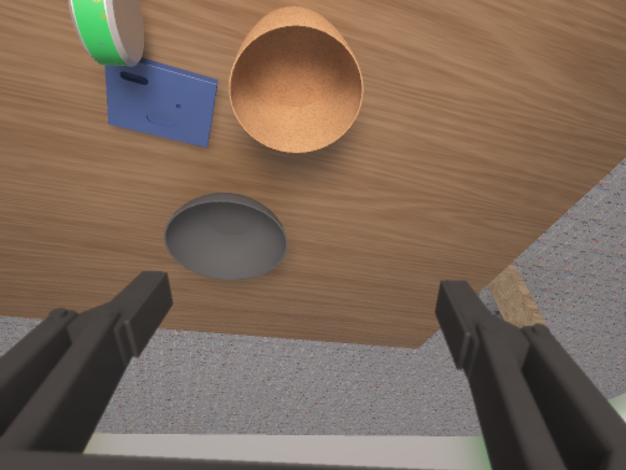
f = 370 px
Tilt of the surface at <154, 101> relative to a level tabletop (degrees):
0°
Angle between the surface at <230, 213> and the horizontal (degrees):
0°
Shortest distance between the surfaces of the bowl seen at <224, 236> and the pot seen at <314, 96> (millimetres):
116 mm
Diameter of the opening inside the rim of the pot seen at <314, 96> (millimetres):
132 mm
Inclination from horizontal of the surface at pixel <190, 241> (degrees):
49°
